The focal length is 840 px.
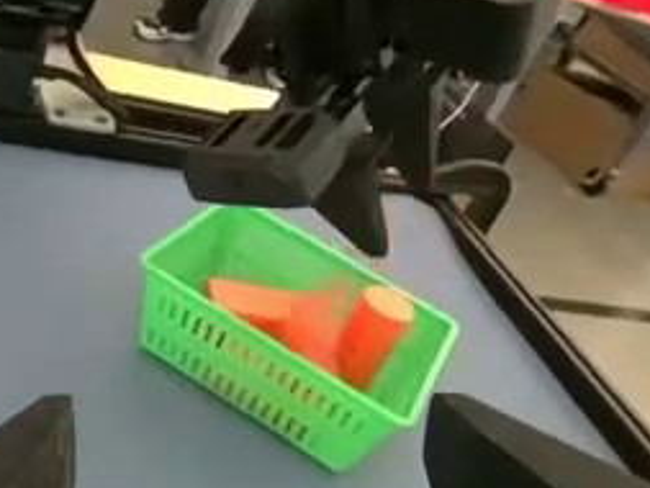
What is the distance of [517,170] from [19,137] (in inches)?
129.56

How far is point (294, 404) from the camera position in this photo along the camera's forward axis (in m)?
0.397

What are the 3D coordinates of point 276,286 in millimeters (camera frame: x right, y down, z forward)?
(-30, 25, 488)

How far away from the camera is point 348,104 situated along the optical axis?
0.968 feet

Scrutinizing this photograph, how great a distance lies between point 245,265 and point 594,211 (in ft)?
10.894

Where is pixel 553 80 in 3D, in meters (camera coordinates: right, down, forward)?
(0.960, -0.701, 3.849)

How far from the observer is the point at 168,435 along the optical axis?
382mm

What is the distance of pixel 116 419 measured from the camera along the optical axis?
1.229ft

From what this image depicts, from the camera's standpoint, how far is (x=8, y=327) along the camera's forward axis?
1.284 feet

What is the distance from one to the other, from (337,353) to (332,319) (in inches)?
0.81

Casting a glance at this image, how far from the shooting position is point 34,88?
555 mm

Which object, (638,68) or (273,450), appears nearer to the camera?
(273,450)

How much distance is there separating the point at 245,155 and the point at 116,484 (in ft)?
0.523

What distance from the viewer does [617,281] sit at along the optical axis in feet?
10.109

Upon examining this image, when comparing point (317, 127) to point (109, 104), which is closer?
point (317, 127)

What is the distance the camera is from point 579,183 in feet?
12.470

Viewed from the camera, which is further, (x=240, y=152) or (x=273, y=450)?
(x=273, y=450)
